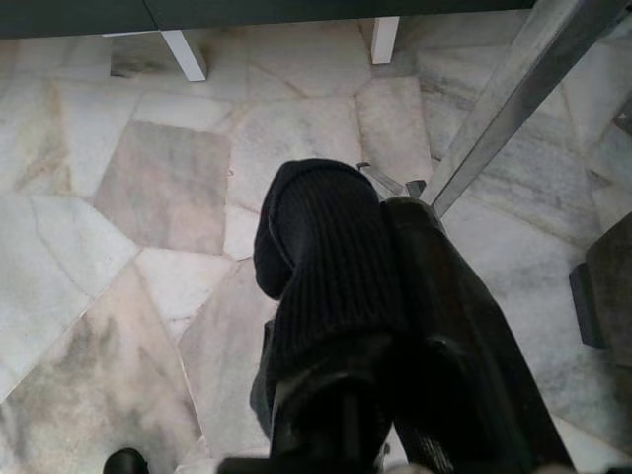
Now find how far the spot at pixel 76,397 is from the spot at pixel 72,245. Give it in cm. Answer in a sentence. The distance is about 27.9cm.
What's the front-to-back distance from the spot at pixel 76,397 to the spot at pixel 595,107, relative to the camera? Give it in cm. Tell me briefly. Roughly 10.5cm.
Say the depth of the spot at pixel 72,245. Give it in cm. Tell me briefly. Somewhere near 77.3cm.
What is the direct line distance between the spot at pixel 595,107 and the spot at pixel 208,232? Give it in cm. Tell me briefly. Around 80.6cm, point to point.
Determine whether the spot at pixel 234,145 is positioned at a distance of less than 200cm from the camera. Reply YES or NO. YES
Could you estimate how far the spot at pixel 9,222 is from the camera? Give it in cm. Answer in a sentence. Its depth is about 79.5cm.
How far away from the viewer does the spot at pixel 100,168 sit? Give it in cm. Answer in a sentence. It's 81.5cm away.
